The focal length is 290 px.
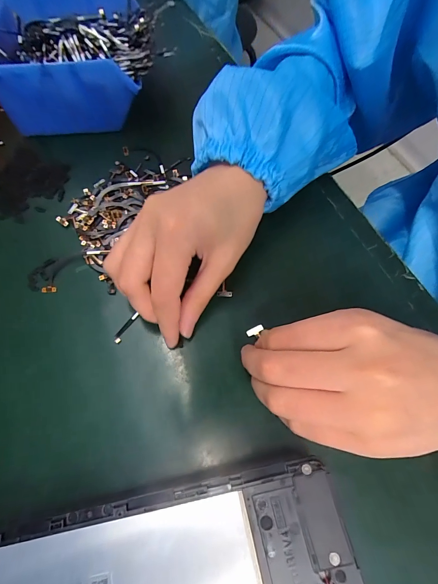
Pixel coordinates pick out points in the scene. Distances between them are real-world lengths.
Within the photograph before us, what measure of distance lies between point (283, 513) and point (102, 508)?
0.295 feet

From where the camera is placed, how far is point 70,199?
0.248m

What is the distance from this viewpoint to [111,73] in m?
0.233

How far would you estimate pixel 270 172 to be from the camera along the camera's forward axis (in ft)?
0.624

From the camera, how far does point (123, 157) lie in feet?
0.887

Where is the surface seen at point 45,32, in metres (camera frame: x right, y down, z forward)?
(-0.158, -0.234, 0.261)

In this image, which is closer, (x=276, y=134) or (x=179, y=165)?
(x=276, y=134)

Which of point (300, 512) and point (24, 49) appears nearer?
point (300, 512)

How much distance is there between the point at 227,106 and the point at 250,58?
0.886 m

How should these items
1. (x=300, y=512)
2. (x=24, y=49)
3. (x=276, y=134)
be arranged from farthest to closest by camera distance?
(x=24, y=49)
(x=276, y=134)
(x=300, y=512)

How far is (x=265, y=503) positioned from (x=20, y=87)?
344mm

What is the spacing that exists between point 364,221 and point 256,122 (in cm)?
11.8

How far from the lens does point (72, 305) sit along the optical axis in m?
0.213

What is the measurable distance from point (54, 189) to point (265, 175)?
18.8 centimetres

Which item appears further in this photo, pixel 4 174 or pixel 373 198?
pixel 373 198

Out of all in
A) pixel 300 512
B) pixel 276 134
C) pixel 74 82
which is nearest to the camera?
pixel 300 512

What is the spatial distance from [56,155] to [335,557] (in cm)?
35.3

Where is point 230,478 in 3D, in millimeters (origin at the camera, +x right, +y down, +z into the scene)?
(5, 97, 149)

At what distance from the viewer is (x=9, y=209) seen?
245 mm

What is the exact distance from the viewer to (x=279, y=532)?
136 mm

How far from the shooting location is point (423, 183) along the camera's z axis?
0.312 m

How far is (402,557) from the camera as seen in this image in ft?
0.509

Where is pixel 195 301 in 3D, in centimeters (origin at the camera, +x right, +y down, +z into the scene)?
(-1.6, 0.6, 19.0)
